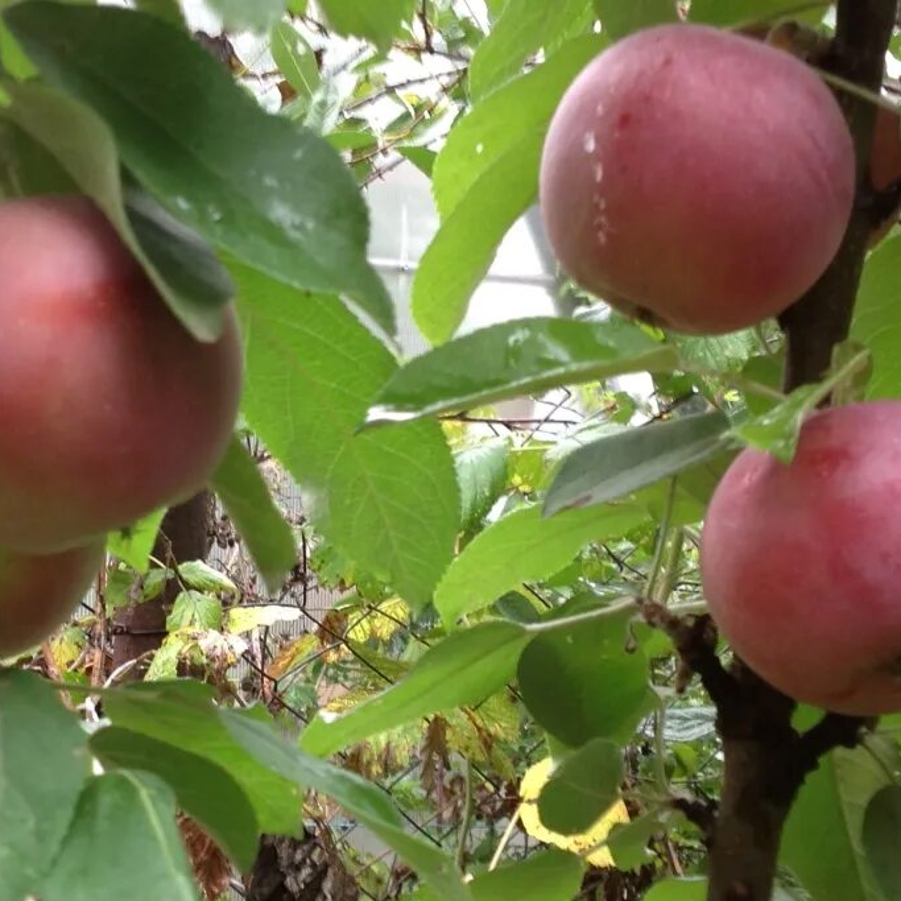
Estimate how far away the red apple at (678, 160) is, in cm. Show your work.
Edge pixels: (539, 178), (856, 178)
Real span ≈ 9.2 cm
Span in the image = 856 - 539 = 317 px
Focal length ≈ 1280 px
Depth = focal length · real span / span in the image = 1280 · 9.2 / 317 = 37.1 cm
